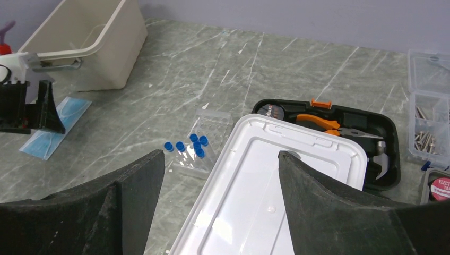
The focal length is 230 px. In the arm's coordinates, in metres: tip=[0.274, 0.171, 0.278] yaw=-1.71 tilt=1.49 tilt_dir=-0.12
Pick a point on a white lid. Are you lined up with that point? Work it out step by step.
White lid: pixel (236, 220)
Going straight down, the gripper lands at: (255, 229)
Offset right in the image ~ -0.027 m
Offset up in the image ~ 0.013 m
Image right, in the arm's axes = (cos(yaw), sin(yaw)) = (cos(-1.71), sin(-1.71)) = (-0.139, -0.990)
Image up, in the arm's axes = (-sin(yaw), cos(yaw)) = (0.990, -0.139)
Move = offset right * image right + offset up * image up = -0.027 * (-0.139, -0.990) + 0.013 * (0.990, -0.139) = (0.017, 0.025) m
Target = tip + move = (0.274, 0.171) + (0.017, 0.025) = (0.291, 0.196) m
Distance to move = sqrt(0.017**2 + 0.025**2) = 0.030 m
Lined up (within 0.02 m)? 0.030 >= 0.02, so no
